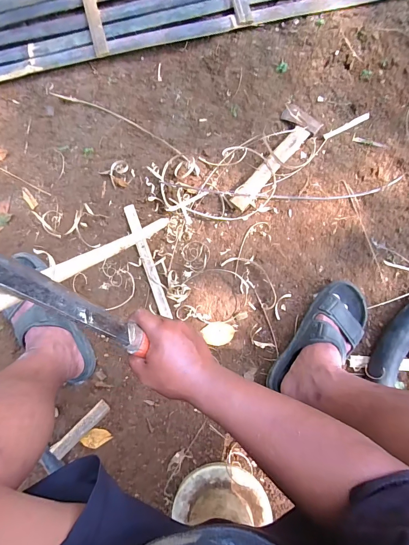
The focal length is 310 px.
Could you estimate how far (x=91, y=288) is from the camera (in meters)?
0.685

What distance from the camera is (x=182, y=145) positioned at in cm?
71.9

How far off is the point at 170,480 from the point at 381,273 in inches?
24.73

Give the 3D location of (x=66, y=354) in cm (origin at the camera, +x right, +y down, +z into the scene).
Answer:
(-26.4, 15.6, 59.9)

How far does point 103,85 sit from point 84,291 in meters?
0.477

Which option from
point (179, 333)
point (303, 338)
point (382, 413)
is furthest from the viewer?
point (303, 338)

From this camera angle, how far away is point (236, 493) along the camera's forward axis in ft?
2.045

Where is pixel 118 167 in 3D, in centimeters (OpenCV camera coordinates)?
(-19.2, -23.4, 70.0)

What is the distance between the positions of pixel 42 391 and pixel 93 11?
2.616ft

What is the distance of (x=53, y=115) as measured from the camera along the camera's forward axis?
2.357 feet

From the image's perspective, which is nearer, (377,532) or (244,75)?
(377,532)

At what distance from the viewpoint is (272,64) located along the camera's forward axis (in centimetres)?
72.3

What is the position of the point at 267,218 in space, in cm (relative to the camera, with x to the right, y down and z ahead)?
(14.0, -12.1, 69.9)

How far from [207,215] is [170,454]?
1.694 feet

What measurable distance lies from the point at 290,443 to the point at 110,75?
81.1cm

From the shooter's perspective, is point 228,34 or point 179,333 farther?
point 228,34

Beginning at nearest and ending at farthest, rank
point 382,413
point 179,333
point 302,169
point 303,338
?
point 179,333 → point 382,413 → point 303,338 → point 302,169

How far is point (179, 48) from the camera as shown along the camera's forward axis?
2.400 ft

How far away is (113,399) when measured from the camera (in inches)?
26.48

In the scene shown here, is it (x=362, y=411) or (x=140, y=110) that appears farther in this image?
(x=140, y=110)

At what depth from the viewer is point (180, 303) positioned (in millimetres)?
682

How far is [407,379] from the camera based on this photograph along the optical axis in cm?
66.9

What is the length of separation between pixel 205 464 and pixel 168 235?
491mm
